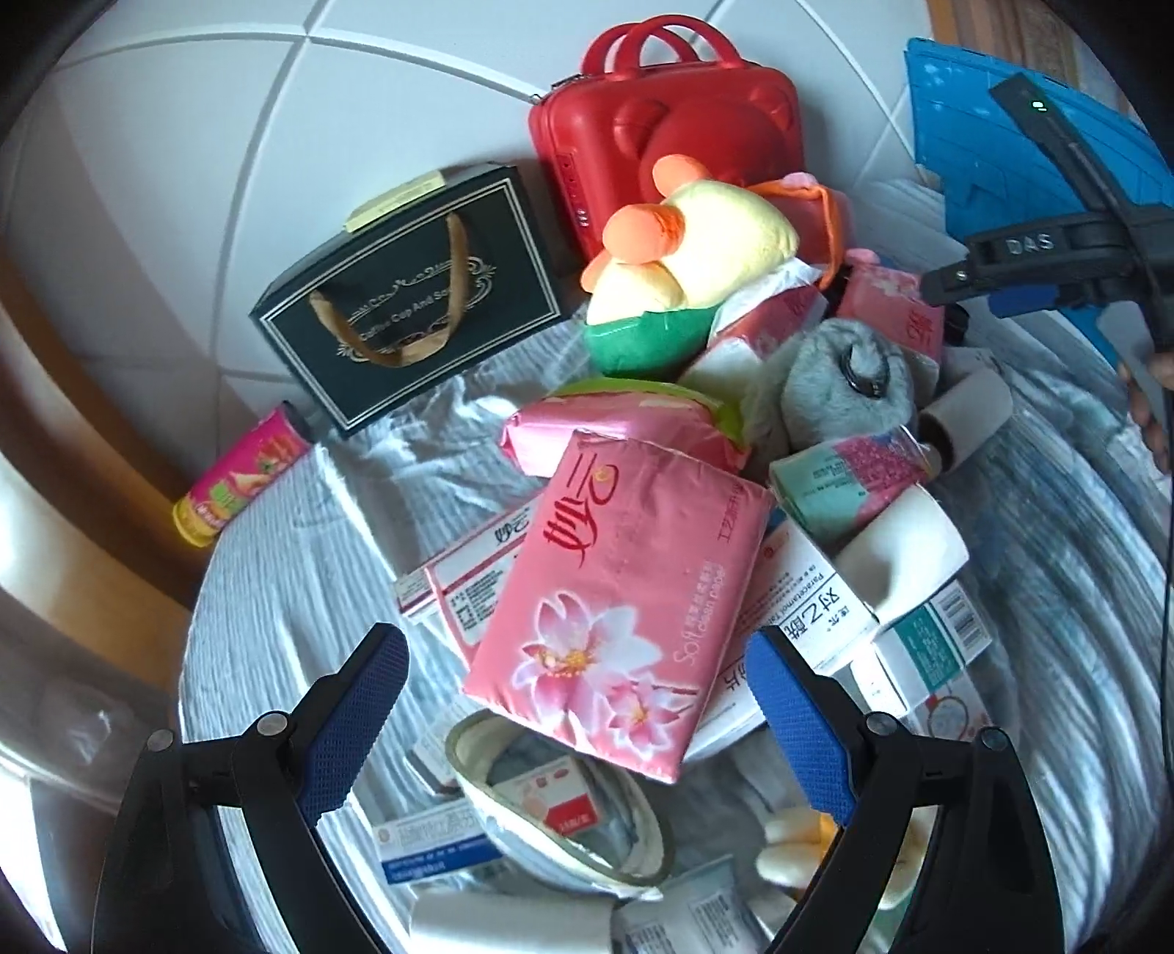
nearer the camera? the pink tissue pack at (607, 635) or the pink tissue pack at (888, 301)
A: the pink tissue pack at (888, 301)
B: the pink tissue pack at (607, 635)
B

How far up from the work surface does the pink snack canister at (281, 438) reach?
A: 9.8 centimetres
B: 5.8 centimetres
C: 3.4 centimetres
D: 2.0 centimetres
B

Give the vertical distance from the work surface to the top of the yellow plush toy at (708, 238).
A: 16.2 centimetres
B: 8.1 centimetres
A

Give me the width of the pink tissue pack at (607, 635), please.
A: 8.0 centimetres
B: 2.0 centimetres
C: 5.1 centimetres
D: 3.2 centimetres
A

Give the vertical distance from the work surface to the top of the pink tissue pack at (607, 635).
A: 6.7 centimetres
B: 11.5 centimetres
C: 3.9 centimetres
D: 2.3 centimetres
B

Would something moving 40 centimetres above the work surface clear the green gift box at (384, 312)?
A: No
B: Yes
B

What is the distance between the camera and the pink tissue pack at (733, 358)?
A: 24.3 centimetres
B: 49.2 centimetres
A

